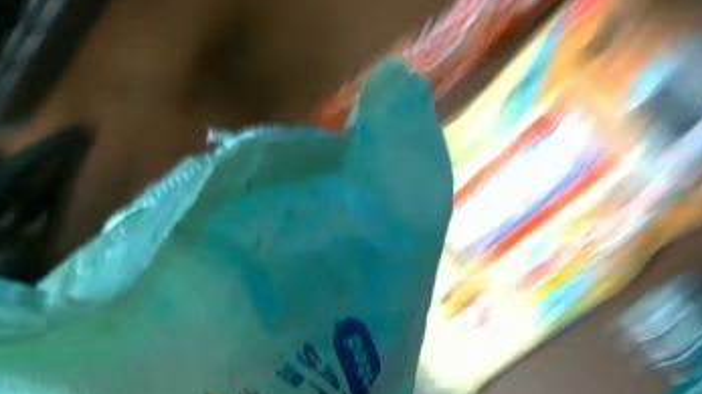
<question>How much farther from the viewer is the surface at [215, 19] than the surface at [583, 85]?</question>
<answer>approx. 6.1 inches</answer>
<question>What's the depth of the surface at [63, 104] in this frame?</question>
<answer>approx. 21.5 inches</answer>
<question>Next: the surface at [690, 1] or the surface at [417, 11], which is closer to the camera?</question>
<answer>the surface at [690, 1]</answer>
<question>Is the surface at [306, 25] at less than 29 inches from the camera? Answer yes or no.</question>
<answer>yes</answer>
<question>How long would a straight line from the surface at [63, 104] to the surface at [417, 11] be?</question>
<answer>approx. 12.5 inches</answer>
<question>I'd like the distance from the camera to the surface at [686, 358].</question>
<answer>approx. 12.9 inches</answer>
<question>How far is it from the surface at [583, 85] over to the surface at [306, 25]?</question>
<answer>approx. 7.7 inches</answer>
